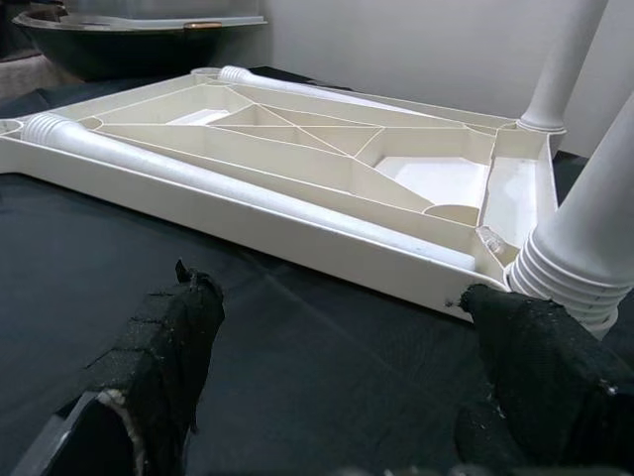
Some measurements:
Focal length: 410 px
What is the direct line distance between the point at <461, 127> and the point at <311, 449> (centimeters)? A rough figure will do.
39 cm
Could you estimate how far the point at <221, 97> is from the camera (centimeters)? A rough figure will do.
54 cm
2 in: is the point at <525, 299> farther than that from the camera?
yes
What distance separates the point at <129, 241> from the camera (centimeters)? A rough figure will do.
27 cm
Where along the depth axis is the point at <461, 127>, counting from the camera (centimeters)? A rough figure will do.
45 cm
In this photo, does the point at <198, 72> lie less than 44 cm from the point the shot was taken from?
no
